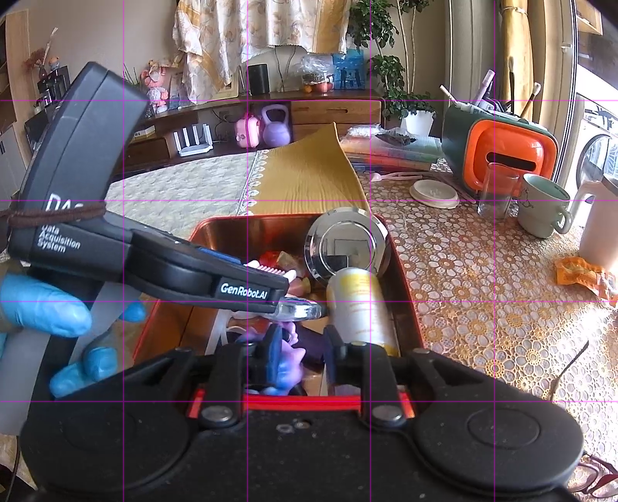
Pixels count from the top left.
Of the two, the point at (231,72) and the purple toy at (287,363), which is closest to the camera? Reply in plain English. In the comparison between the point at (231,72) and the purple toy at (287,363), the closer to the camera is the purple toy at (287,363).
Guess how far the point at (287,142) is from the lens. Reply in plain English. Measured from the camera, the point at (287,142) is 158.3 cm away.
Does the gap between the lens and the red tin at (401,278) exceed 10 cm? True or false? true
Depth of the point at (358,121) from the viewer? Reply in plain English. In this image, the depth of the point at (358,121) is roughly 144.0 cm.
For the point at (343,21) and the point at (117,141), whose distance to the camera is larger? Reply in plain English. Checking the point at (343,21) against the point at (117,141), the farther from the camera turns out to be the point at (343,21).
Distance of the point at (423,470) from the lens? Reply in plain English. The point at (423,470) has a depth from the camera of 3.9 cm.
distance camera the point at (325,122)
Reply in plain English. The range from the camera to the point at (325,122) is 147.1 cm.
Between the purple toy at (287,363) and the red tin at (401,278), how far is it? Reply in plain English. The straight-line distance between the red tin at (401,278) and the purple toy at (287,363) is 10.3 cm.
